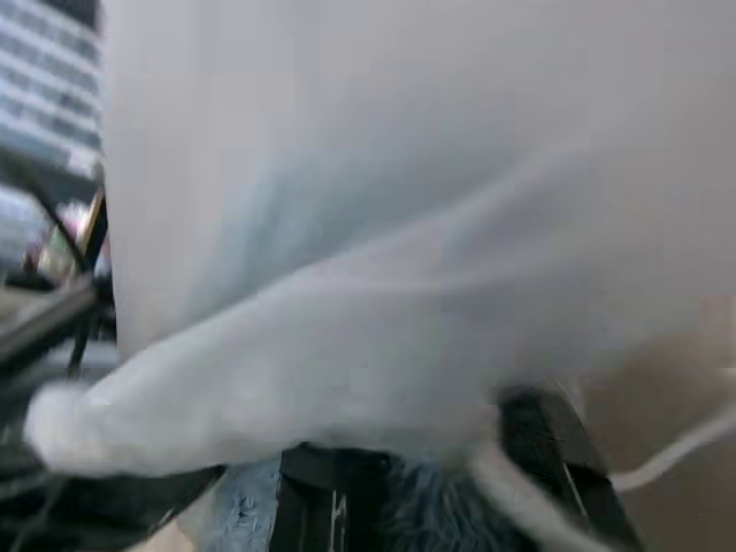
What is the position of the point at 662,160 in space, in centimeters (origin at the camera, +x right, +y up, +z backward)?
(6.5, 2.5, -9.8)

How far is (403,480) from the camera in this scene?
68 millimetres

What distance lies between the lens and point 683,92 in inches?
3.74

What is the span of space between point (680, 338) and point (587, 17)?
0.251 ft

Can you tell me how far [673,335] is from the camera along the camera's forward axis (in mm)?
107

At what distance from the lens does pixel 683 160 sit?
0.319 ft

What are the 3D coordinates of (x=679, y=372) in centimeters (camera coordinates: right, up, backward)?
(7.6, -2.3, -10.7)

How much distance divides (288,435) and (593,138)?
8.7 cm

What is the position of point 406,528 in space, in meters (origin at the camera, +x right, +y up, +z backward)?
(0.006, -0.036, -0.065)

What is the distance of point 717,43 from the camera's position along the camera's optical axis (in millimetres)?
91

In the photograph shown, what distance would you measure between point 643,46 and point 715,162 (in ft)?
0.096

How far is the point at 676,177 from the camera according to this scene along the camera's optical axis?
0.098 metres

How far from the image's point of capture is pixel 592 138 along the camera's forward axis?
0.322ft

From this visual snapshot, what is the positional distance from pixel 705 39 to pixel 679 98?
0.012 meters

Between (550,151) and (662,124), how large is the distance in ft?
0.080

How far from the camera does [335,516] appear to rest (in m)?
0.061

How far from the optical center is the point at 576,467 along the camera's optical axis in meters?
0.066
